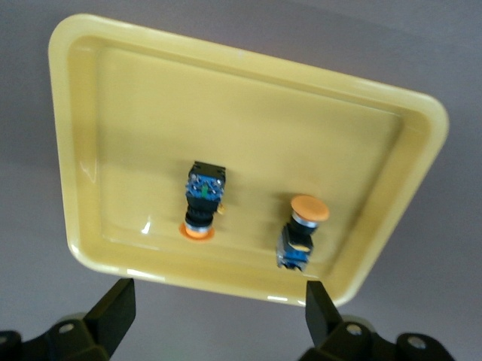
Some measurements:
### The orange-yellow cap near (309, 207) width?
1: 27 millimetres
2: 59 millimetres
3: 86 millimetres
4: 40 millimetres
4

### Let me know whether the yellow tray near (151, 101) exceeds 200 millimetres in width.
1: No
2: Yes
2

### So how far away from us is the orange-yellow cap near (309, 207) in this picture?
1: 293 millimetres
2: 195 millimetres
1

### Distance from the yellow tray near (151, 101) to the orange-yellow cap near (309, 207)?
1: 62 millimetres
2: 106 millimetres
3: 182 millimetres
3

### The yellow tray near (151, 101) is how far from the camera?
1: 2107 millimetres
2: 534 millimetres
3: 269 millimetres
4: 1061 millimetres
3

